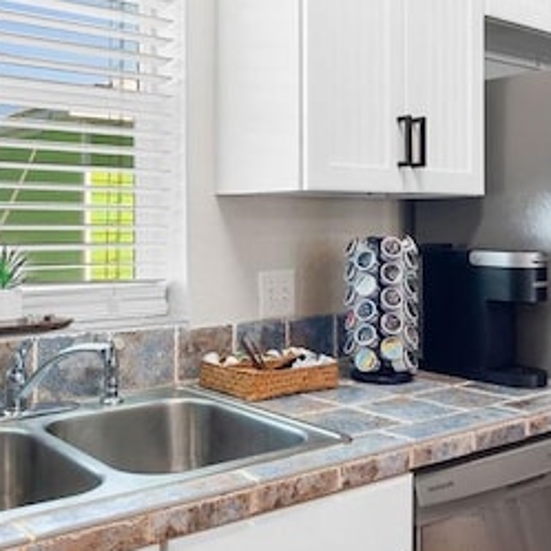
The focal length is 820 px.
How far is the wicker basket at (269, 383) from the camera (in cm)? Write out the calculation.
Edges: (198, 383), (340, 380)
Real size ≈ 31.0 cm
Apparent size = √((340 − 198)² + (383 − 380)²) = 142 px
Distance = focal length × real size ÷ apparent size = 820 × 31.0 ÷ 142 = 179.0 cm
